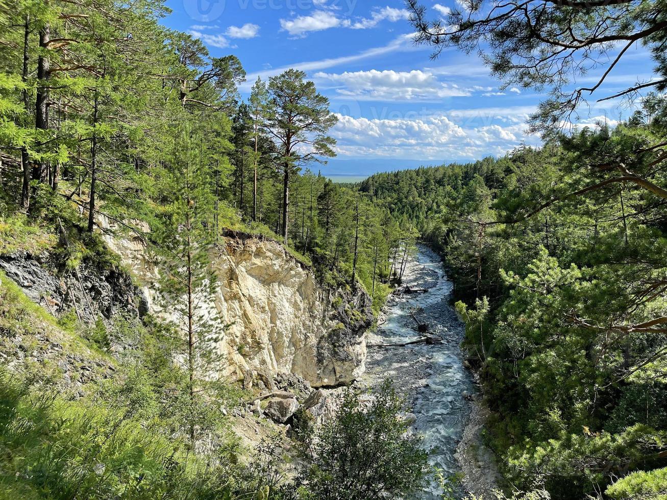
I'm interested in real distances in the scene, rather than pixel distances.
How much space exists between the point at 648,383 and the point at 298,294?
57.1ft

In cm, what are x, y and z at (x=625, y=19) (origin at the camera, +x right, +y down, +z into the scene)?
(435, -342, 463)

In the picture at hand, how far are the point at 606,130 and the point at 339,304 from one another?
70.8 ft

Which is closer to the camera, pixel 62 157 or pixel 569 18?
pixel 569 18

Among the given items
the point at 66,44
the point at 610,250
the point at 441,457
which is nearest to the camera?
the point at 610,250

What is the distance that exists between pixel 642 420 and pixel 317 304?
17.5 meters

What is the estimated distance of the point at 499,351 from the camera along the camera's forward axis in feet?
63.3

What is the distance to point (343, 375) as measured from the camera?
2291cm

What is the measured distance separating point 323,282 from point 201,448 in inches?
653

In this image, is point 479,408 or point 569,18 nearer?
point 569,18

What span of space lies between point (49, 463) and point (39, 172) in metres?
9.99

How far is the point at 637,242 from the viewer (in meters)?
5.39

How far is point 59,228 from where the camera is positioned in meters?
9.72

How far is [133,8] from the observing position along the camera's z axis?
9250mm

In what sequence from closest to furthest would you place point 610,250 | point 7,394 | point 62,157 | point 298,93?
point 7,394
point 610,250
point 62,157
point 298,93

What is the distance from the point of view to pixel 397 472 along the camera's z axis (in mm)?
6348

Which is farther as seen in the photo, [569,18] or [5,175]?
[5,175]

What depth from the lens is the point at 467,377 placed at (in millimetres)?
22875

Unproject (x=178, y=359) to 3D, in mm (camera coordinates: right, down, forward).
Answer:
(-5620, 3966, 11281)

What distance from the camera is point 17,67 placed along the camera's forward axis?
8.99 meters

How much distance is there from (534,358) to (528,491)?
4766mm

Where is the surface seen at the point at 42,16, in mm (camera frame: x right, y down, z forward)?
(-6035, -4846, 6449)

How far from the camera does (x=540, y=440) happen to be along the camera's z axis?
12023mm
